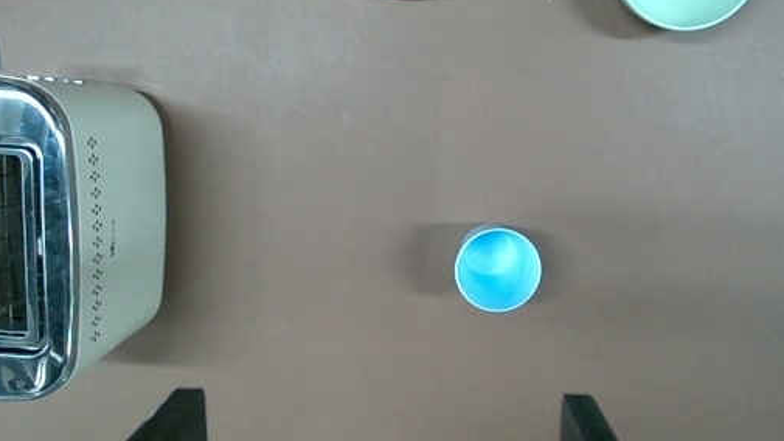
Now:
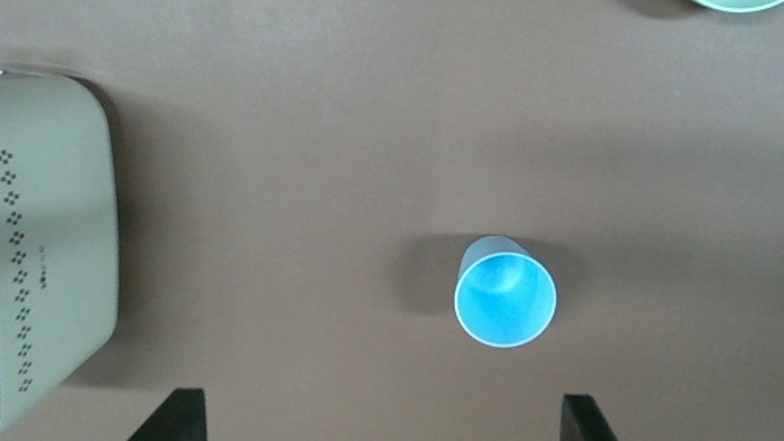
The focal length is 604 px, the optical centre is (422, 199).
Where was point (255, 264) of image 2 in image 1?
[282, 251]
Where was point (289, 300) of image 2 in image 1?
[311, 282]
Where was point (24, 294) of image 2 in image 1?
[99, 257]
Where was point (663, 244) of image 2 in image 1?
[635, 230]
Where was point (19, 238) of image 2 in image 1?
[98, 210]
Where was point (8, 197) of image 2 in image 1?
[92, 175]
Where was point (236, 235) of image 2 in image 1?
[267, 224]
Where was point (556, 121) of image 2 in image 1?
[539, 125]
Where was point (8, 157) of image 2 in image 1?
[94, 143]
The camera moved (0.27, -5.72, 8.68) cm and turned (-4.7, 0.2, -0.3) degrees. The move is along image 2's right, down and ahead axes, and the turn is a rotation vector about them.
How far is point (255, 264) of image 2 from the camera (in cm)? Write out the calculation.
Same point in image 1: (282, 251)
Lens distortion: small
With the camera's turn undone = (282, 251) rotated by (4.7, -0.2, 0.3) degrees = (280, 201)
Shift in y = 201 - 264 = -63 px
Pixels from centre = 201 - 199 = 2 px
Depth = (focal length * move down - pixels from centre * move ahead) / shift = (604 * (-5.72) - 2 * 8.68) / (-63) = (-3454.88 - 17.36) / (-63) = -3472.24 / (-63) = 55.1 cm
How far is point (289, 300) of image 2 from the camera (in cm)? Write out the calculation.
Same point in image 1: (311, 282)
Lens distortion: small
With the camera's turn undone = (311, 282) rotated by (4.7, -0.2, 0.3) degrees = (309, 231)
Shift in y = 231 - 300 = -69 px
Pixels from centre = 231 - 199 = 32 px
Depth = (focal length * move down - pixels from centre * move ahead) / shift = (604 * (-5.72) - 32 * 8.68) / (-69) = (-3454.88 - 277.76) / (-69) = -3732.64 / (-69) = 54.1 cm
